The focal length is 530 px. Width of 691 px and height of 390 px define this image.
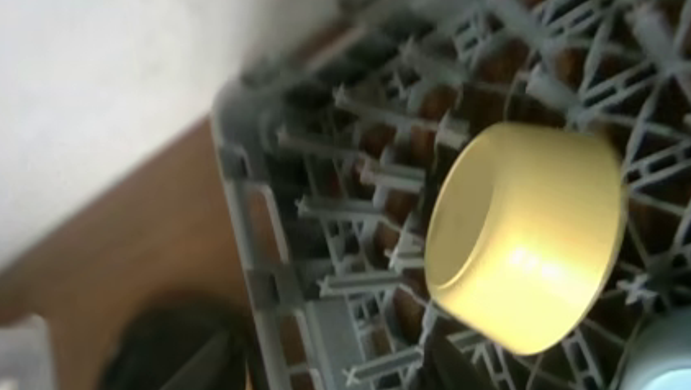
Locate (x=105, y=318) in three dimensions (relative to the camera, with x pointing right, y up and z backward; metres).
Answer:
(-0.300, -0.154, -0.662)

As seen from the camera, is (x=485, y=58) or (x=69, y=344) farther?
(x=69, y=344)

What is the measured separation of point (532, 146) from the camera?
251 millimetres

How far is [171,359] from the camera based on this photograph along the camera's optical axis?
1.853ft

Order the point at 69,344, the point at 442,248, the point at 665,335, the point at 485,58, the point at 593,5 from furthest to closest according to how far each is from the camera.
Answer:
1. the point at 69,344
2. the point at 485,58
3. the point at 593,5
4. the point at 442,248
5. the point at 665,335

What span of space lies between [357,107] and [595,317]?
8.63 inches

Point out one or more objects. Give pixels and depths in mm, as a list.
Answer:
- bowl [528, 231]: 239 mm

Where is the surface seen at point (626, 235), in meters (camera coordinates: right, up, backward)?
(0.157, -0.022, -0.304)

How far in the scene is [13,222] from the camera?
71.0 cm

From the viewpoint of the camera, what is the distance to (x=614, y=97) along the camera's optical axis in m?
0.31

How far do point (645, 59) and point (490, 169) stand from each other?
4.75 inches

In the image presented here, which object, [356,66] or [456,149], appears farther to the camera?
[356,66]

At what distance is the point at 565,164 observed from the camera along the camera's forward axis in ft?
0.80

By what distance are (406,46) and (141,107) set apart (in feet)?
0.95

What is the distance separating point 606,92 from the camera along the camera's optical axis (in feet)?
1.01

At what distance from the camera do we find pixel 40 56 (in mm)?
409

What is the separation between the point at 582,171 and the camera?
0.793ft

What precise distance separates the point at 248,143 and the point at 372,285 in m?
0.14
